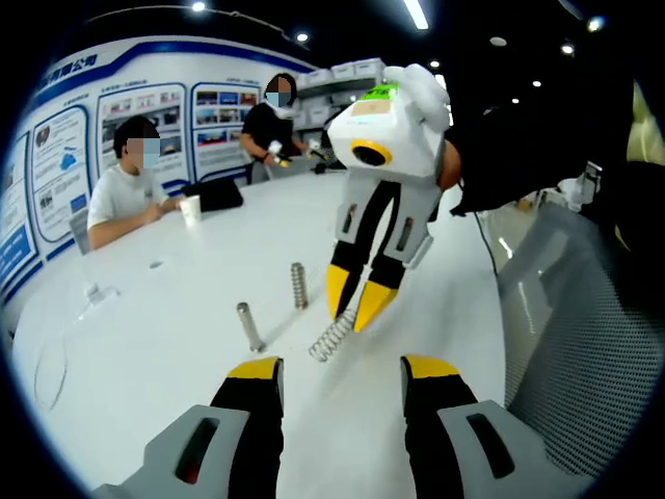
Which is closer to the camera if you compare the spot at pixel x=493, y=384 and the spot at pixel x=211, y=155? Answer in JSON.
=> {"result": "spot at pixel x=493, y=384"}
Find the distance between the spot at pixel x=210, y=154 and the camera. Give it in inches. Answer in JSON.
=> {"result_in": 74.3}
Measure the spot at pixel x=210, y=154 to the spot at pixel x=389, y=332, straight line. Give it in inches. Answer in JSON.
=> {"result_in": 97.5}
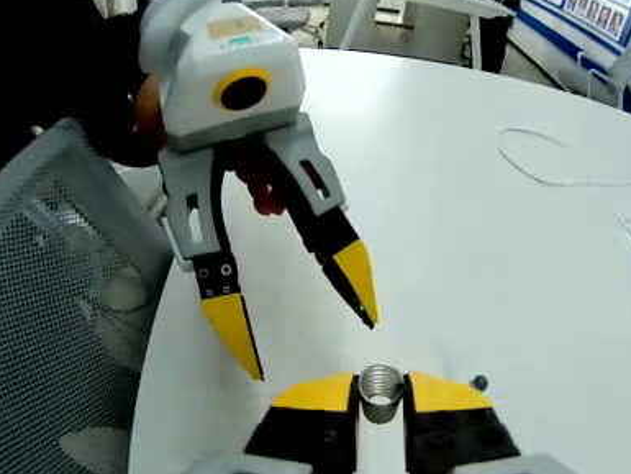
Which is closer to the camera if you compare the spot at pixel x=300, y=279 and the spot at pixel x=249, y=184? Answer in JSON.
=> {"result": "spot at pixel x=249, y=184"}
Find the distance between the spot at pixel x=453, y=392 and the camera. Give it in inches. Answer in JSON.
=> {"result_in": 3.4}
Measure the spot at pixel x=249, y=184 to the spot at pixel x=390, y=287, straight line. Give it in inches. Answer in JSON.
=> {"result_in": 6.0}
